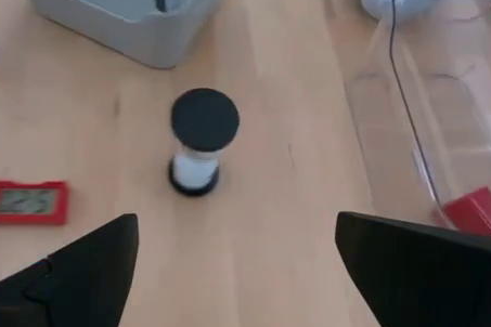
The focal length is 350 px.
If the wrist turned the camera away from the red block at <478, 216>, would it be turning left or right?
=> Left
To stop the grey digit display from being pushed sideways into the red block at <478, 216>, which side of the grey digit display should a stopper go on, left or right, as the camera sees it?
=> Right
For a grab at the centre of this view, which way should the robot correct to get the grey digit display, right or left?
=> Left
